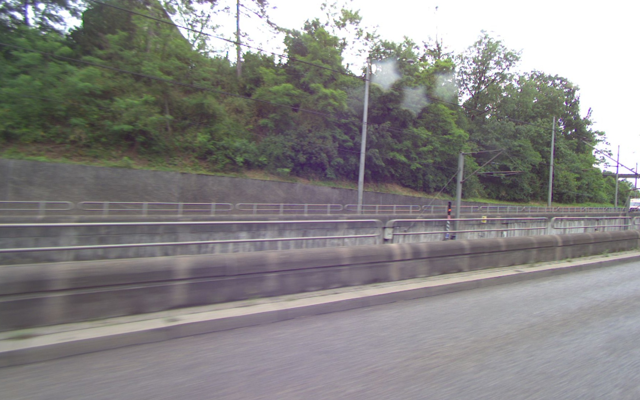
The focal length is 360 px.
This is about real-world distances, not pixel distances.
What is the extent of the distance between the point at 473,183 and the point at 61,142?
34.0m

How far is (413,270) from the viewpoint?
6363 mm

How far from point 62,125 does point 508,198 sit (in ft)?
143

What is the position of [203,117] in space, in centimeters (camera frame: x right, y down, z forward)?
(-792, -539, 2473)

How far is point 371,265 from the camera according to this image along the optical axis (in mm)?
5841

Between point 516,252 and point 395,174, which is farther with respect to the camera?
point 395,174

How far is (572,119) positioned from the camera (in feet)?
209

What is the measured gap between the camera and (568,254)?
9.09 metres

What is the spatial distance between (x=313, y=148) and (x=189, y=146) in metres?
8.41

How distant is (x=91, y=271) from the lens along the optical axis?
11122 mm

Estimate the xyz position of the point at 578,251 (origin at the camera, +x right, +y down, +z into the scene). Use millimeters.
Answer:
(6901, 1316, 9366)

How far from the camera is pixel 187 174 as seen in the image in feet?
68.9

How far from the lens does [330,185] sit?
25872mm

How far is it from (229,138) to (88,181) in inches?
340

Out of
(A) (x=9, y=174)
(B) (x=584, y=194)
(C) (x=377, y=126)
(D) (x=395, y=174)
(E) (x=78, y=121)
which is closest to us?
(A) (x=9, y=174)

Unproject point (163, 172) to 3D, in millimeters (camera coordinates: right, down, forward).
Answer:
(-8744, -1487, 20336)

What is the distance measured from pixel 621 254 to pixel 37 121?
25.9 m

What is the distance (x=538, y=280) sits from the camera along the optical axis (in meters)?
6.99

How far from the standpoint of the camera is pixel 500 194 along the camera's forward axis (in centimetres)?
4150

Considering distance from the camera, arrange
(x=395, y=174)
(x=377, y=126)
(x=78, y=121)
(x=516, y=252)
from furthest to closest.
(x=395, y=174) > (x=377, y=126) > (x=78, y=121) > (x=516, y=252)

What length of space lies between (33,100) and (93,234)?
42.5ft

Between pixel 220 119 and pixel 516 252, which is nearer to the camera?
pixel 516 252

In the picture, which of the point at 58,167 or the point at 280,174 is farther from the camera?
the point at 280,174
